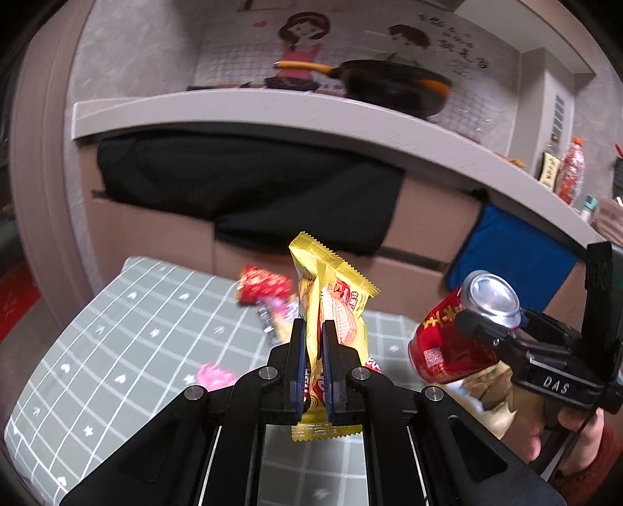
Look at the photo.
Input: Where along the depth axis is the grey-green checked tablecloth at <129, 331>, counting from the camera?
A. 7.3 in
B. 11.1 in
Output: B
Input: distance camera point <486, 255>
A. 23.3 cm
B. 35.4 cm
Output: B
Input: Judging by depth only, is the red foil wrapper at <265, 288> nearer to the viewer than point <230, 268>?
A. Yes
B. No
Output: A
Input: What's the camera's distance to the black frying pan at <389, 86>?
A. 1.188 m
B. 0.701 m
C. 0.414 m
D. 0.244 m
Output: C
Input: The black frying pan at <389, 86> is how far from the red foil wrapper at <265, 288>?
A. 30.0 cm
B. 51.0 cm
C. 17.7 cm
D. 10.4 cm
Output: B
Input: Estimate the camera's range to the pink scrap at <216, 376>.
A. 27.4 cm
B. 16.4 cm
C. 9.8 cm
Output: A
